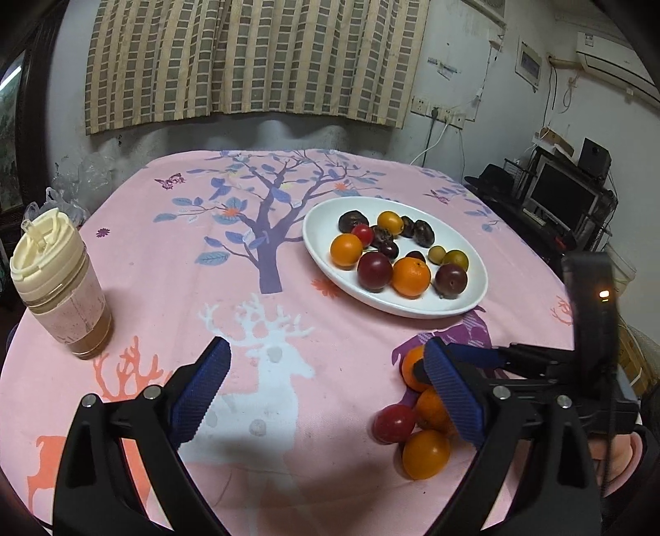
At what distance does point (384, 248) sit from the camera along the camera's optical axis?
0.309 metres

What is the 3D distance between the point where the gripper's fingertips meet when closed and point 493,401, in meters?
0.089

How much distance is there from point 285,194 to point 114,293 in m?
0.321

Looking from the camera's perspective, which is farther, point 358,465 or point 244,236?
point 244,236

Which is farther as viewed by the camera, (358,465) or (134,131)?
(134,131)

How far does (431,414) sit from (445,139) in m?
1.346

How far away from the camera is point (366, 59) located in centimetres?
68.6

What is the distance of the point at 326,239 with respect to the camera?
1.095 feet

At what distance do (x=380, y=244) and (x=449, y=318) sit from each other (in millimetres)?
125

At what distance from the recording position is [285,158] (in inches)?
22.74

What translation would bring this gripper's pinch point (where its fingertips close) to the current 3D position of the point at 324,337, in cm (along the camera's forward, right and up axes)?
(9.6, -0.2, -2.5)

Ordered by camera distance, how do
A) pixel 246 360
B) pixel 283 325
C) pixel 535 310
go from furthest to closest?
pixel 535 310
pixel 283 325
pixel 246 360

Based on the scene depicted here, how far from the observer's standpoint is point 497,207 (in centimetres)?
106.0

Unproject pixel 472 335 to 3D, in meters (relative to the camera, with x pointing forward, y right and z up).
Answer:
(0.251, 0.168, -0.073)

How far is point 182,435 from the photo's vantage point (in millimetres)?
61

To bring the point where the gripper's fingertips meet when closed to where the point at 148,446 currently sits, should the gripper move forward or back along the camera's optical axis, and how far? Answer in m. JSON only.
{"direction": "back", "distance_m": 0.089}

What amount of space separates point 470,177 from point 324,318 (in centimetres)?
134.3

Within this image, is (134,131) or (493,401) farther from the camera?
(134,131)

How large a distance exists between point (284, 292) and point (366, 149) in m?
1.037

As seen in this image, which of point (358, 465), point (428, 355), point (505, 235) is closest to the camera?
point (428, 355)

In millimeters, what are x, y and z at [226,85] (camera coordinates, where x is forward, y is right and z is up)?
(649, -345, 641)

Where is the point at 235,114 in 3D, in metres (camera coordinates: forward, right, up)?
(0.856, -0.378, 0.648)

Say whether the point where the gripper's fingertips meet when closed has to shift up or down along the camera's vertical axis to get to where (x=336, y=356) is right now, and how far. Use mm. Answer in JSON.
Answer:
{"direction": "down", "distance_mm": 40}

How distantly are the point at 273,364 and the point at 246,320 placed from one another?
5.2cm

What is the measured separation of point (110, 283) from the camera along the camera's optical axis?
216 millimetres

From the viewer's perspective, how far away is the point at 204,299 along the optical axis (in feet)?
0.774

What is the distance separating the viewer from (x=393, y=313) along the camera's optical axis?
0.237 metres
